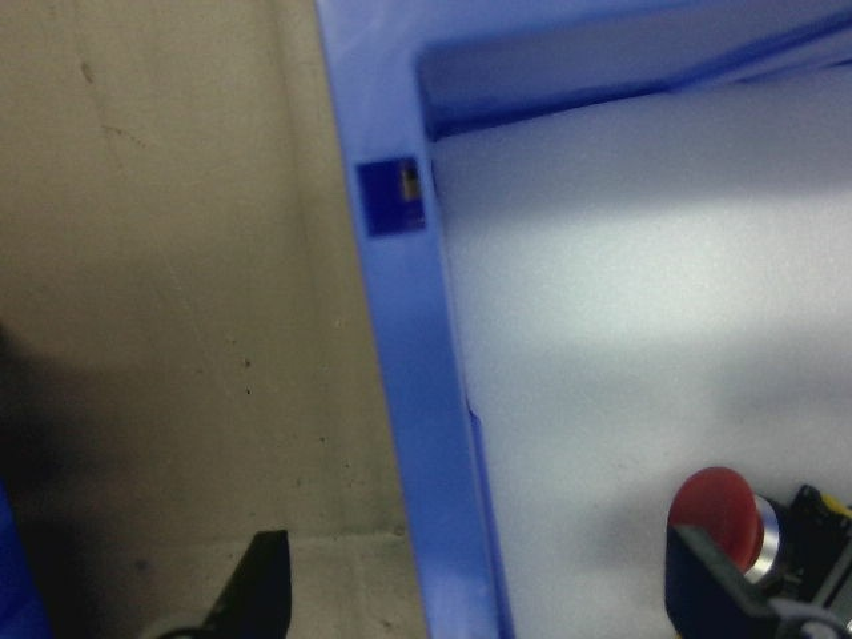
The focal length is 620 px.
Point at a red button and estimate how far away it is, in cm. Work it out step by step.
Position in the image: (715, 510)
Endpoints: (682, 486), (762, 536)
Apparent size = sqrt((762 - 682)^2 + (536 - 486)^2) = 94 px
Actual size: about 3.2 cm
Depth = focal length * actual size / apparent size = 620 * 3.2 / 94 = 21.1 cm
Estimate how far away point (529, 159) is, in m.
0.197
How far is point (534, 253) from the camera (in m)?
0.203
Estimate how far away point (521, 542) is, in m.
0.227
